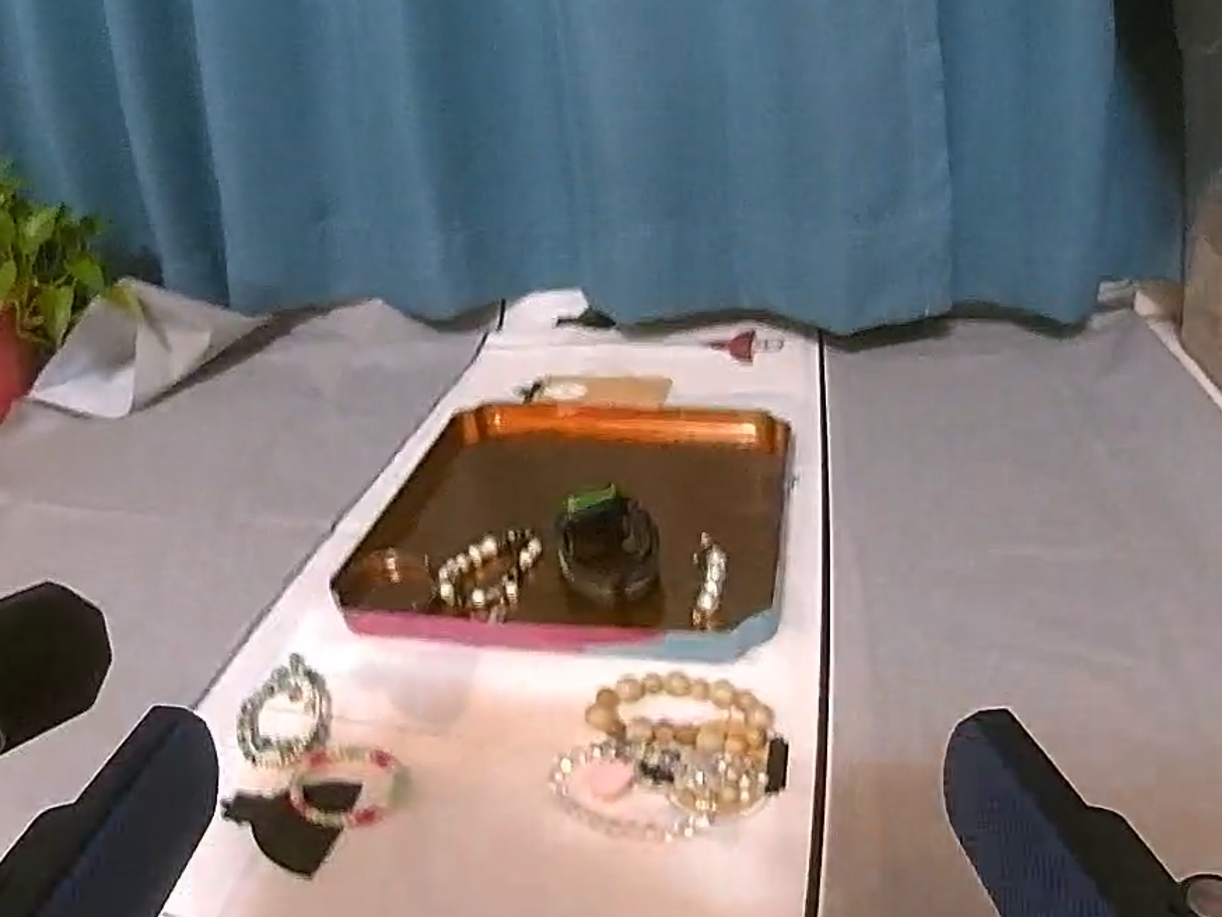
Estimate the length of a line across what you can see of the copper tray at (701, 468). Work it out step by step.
Real size ≈ 25.6 cm
Opposite edges: (381, 513), (783, 537)
Size in pixels = √((783 - 381)² + (537 - 513)²) = 403 px
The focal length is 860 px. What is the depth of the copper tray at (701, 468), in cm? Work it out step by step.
Depth = focal length · real size / size in pixels = 860 · 25.6 / 403 = 54.6 cm
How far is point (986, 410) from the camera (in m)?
0.60
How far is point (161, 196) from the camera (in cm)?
83.4
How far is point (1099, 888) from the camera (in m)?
0.07
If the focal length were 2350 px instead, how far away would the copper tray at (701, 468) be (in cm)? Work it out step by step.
Depth = focal length · real size / size in pixels = 2350 · 25.6 / 403 = 149.3 cm
